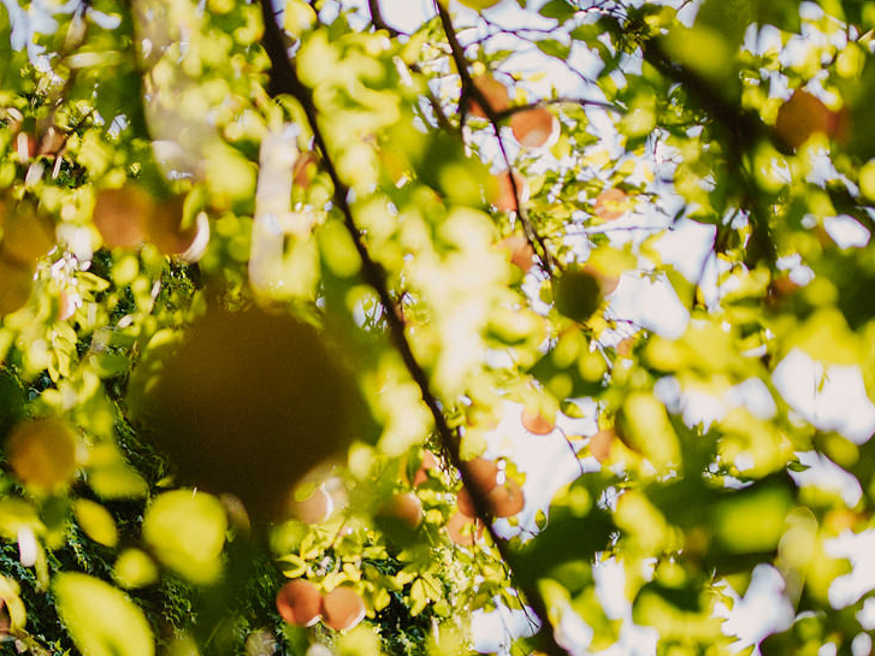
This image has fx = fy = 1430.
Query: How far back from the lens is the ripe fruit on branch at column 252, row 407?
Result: 47.9 centimetres from the camera.
